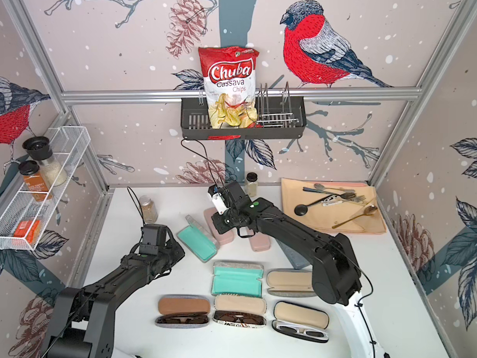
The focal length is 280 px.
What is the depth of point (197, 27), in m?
0.828
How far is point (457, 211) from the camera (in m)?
0.827
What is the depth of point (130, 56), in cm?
88.5
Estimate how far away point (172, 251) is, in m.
0.845
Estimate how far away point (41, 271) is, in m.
0.873
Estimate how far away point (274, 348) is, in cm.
81.4
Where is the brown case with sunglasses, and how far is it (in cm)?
(178, 310), 87.3 cm
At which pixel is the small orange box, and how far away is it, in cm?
(30, 230), 65.2 cm
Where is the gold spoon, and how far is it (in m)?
(371, 209), 1.110 m
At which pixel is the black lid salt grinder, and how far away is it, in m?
(37, 148), 0.728 m
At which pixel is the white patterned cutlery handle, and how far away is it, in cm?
(332, 200), 115.7 cm
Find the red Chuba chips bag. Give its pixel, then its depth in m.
(229, 73), 0.832 m
